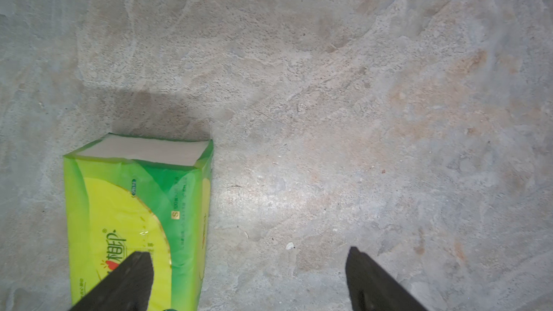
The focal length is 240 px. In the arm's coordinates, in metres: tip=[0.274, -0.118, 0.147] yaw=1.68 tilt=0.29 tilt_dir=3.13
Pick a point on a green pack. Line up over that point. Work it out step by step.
Green pack: at (136, 182)
Going straight down, the gripper lands at: (246, 153)
Error right in the picture ≈ -0.074 m
Error up in the picture ≈ 0.001 m
Picture right, in the arm's axes = (cos(yaw), sin(yaw)) = (cos(1.68), sin(1.68)) = (-0.109, 0.994)
Picture up, in the arm's axes = (-sin(yaw), cos(yaw)) = (-0.994, -0.109)
Move = error right × picture right + error up × picture up = -0.074 × (-0.109, 0.994) + 0.001 × (-0.994, -0.109) = (0.007, -0.074) m
Goal = tip + move = (0.274, -0.118) + (0.007, -0.074) = (0.281, -0.192) m
Length of the move = √(0.007² + (-0.074)²) = 0.074 m
Lined up already (within 0.02 m)? 0.074 ≥ 0.02, so no
